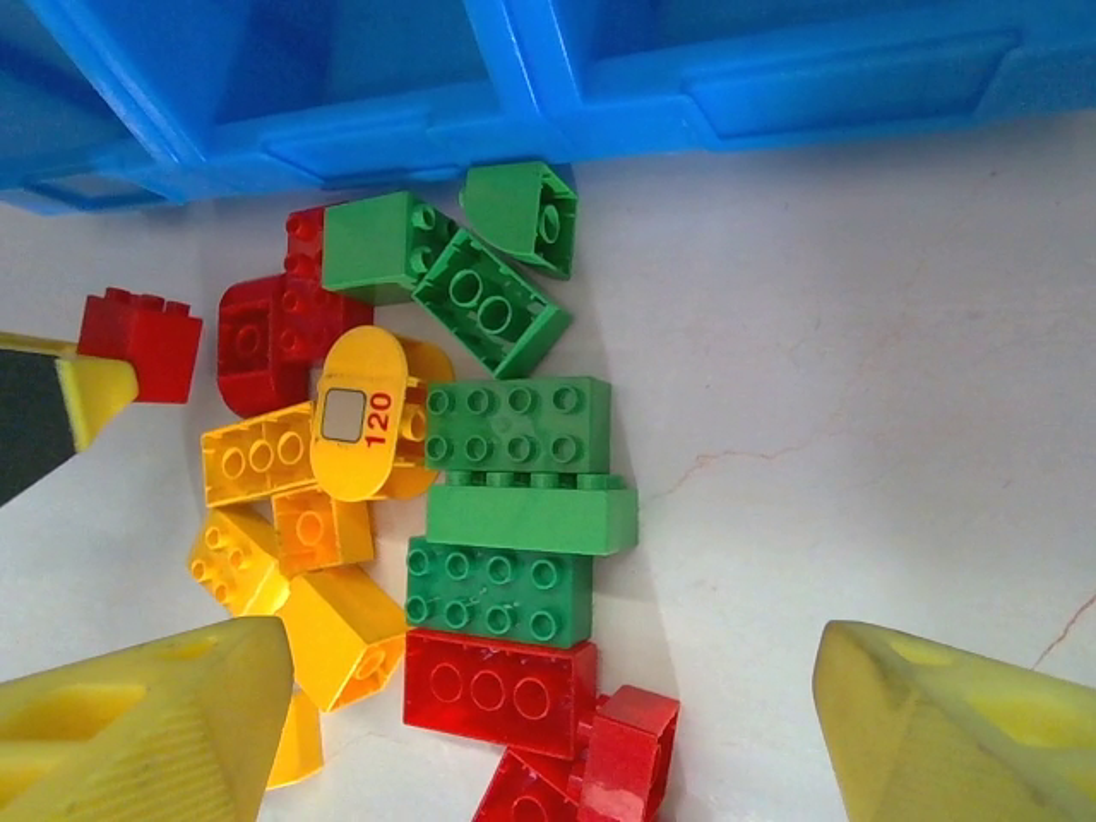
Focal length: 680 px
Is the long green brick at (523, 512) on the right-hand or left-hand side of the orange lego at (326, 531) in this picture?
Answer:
right
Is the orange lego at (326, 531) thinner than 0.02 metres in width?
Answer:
no
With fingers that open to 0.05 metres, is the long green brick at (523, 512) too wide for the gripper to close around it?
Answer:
no
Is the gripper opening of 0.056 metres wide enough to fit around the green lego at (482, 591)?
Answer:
yes
